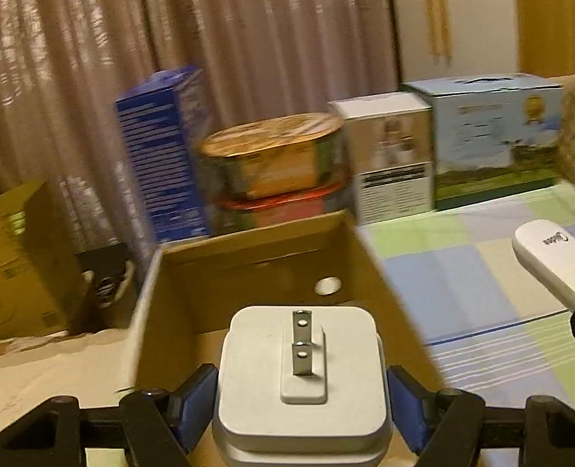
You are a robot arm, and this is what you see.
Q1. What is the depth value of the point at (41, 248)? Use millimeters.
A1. 1036mm

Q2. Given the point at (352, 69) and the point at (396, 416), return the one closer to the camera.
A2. the point at (396, 416)

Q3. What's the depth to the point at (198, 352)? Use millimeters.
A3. 477mm

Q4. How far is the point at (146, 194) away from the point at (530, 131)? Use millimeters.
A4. 634mm

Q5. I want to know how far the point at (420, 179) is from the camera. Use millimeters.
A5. 643mm

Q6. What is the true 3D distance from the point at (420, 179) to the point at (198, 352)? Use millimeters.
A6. 426mm

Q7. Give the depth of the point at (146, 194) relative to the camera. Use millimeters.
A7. 586mm

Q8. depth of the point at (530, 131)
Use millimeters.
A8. 621mm

